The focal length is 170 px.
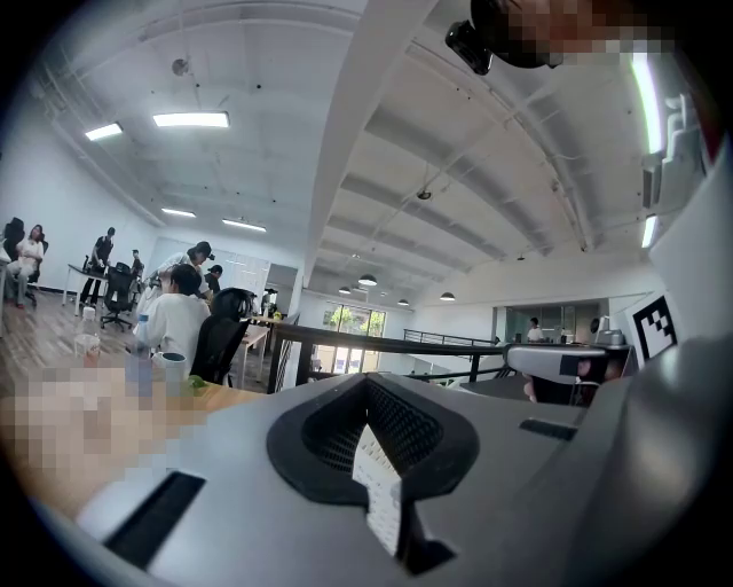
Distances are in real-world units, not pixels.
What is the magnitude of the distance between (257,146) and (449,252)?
5.671m

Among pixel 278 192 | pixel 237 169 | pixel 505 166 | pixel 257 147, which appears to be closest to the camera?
pixel 505 166

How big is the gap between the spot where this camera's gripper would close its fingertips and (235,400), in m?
0.630

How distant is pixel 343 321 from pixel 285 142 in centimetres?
541.1

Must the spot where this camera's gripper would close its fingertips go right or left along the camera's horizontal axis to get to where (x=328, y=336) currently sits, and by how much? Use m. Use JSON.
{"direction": "left", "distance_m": 0.207}

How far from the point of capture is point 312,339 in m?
0.866

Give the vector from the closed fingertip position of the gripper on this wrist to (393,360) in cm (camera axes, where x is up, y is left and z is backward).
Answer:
(-288.9, -121.8, -690.4)

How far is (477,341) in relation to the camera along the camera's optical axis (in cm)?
483.9

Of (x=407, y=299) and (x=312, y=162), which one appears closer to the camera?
(x=312, y=162)

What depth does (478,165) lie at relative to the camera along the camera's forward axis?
2.045 metres

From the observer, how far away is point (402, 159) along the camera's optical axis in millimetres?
2411

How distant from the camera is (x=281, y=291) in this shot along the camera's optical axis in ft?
16.125

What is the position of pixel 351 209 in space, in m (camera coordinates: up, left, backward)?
(1.983, 0.325, -3.948)

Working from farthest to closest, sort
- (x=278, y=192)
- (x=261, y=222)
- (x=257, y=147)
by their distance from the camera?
(x=261, y=222) > (x=278, y=192) > (x=257, y=147)

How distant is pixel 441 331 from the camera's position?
19.699 ft

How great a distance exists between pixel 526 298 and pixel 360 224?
520.3 cm

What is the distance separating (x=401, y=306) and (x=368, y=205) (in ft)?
14.128

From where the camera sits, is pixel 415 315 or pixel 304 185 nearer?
pixel 304 185

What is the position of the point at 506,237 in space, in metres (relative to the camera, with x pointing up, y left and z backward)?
(1.395, -3.707, -3.676)

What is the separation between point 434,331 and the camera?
620.8cm

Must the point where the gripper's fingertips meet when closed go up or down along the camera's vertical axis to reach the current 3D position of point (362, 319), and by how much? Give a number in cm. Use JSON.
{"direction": "down", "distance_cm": 99.4}

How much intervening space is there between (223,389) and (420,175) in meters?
3.571

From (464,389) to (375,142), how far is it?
321.3cm

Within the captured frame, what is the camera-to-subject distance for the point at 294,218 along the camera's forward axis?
4628mm

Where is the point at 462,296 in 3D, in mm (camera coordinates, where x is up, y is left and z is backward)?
(-179, -3454, -5667)

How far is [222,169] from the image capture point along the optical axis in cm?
268.5

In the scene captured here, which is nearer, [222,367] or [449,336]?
[222,367]
